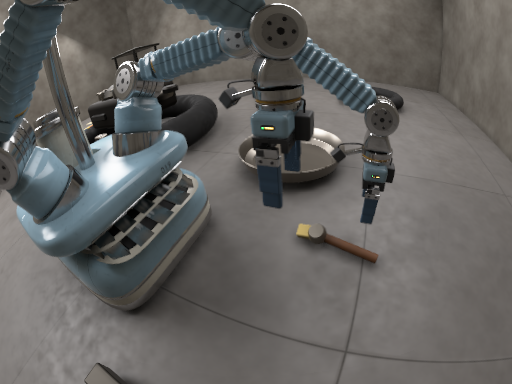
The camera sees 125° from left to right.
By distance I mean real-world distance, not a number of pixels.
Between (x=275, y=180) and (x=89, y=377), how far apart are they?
20.38 inches

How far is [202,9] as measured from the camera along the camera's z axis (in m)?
0.193

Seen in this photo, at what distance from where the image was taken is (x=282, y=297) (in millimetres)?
490

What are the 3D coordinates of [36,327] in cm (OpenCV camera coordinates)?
(-66.0, 40.7, 39.3)

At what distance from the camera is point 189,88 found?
3.029m

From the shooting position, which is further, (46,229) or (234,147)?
(234,147)

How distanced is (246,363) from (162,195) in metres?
0.430

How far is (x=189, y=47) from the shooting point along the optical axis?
43.7 cm

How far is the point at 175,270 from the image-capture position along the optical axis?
1.901ft

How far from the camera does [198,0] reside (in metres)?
0.188

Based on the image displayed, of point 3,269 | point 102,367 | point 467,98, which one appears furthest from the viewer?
point 467,98

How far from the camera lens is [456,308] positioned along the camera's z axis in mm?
361

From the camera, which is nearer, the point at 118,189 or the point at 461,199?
the point at 118,189

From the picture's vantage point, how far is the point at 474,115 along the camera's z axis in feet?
4.099

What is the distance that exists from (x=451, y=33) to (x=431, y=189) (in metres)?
2.234

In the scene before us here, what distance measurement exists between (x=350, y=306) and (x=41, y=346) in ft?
2.728

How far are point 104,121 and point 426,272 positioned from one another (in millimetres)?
1675

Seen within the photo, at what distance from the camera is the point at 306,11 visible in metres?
2.179

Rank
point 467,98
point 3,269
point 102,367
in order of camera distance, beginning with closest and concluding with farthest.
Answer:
point 102,367 < point 3,269 < point 467,98

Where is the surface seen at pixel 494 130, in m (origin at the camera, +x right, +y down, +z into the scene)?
(1.643, -0.424, 0.969)

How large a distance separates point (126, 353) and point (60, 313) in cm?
28.6

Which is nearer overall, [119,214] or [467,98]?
[119,214]

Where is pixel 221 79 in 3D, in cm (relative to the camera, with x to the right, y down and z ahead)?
(-51.3, -167.3, 318.2)
